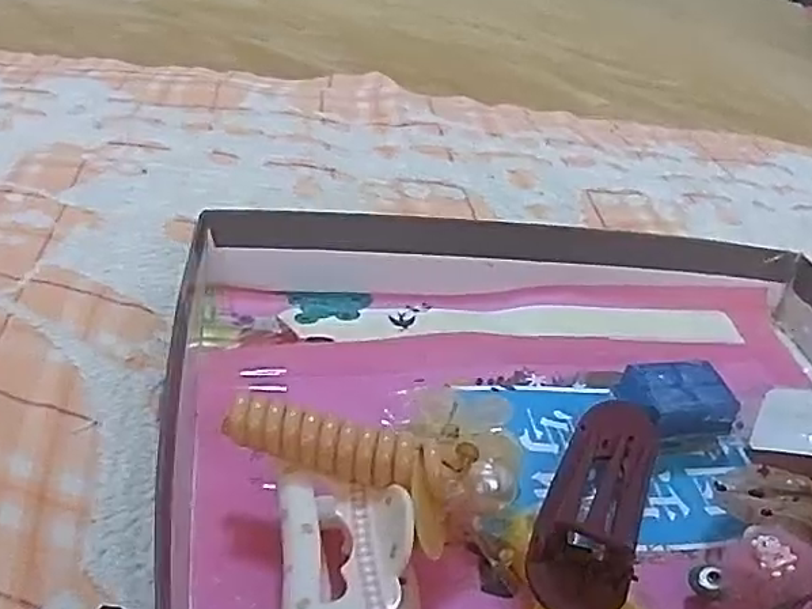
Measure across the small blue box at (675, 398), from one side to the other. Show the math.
True span ≈ 3.4 cm
Opposite edges: (674, 362), (678, 447)
Apparent span = √((678 - 674)² + (447 - 362)²) = 85 px
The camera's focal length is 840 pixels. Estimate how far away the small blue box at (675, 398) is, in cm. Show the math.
Depth = focal length · true span / apparent span = 840 · 3.4 / 85 = 33.6 cm
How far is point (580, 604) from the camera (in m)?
0.226
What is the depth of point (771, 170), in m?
0.639
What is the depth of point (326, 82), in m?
0.581
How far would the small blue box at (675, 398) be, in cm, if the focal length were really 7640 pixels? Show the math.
Depth = focal length · true span / apparent span = 7640 · 3.4 / 85 = 305.6 cm
